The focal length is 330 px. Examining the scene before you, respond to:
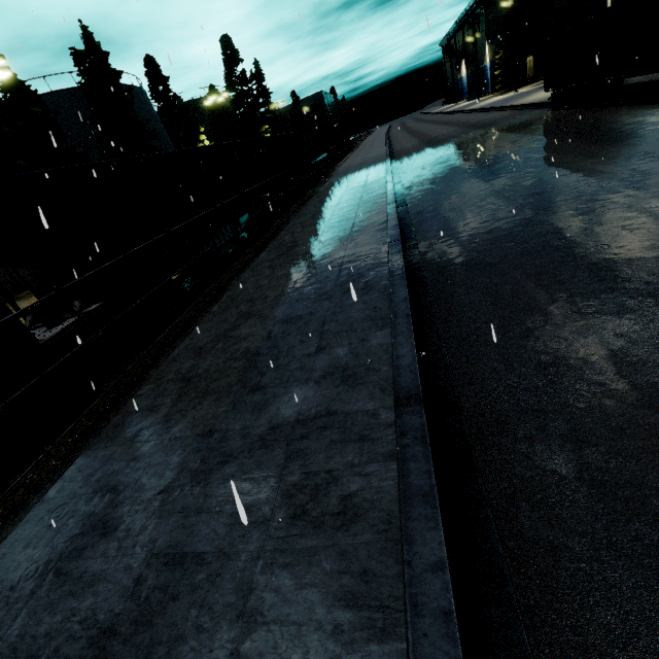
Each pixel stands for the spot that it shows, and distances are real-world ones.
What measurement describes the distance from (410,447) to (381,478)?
42 cm

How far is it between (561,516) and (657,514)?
62 cm

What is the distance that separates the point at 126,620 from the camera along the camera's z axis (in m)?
2.83

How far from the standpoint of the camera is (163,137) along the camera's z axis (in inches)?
1416

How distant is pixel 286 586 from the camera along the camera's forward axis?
8.64 ft

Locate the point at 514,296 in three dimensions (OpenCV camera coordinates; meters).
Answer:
(3.03, -0.55, 5.40)

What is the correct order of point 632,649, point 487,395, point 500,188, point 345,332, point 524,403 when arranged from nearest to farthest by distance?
1. point 632,649
2. point 524,403
3. point 487,395
4. point 345,332
5. point 500,188

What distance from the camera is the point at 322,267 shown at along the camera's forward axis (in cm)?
907

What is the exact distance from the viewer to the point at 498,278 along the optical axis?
602cm

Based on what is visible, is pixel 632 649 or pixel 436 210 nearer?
pixel 632 649

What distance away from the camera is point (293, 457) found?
3723mm

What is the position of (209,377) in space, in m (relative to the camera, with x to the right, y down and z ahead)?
(-2.16, 0.86, 5.95)

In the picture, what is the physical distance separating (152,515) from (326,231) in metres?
10.7

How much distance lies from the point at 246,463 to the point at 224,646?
165cm

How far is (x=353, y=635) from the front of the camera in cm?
224

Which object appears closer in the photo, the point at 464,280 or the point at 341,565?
the point at 341,565

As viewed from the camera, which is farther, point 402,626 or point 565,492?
point 565,492

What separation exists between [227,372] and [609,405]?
5306 millimetres

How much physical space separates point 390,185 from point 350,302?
11.6 m

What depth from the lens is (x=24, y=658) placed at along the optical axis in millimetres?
2840

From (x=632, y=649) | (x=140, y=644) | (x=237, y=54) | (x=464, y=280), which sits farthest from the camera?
(x=237, y=54)

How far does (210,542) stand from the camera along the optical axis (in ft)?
10.4

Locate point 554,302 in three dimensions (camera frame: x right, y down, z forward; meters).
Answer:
(3.37, -0.41, 4.93)
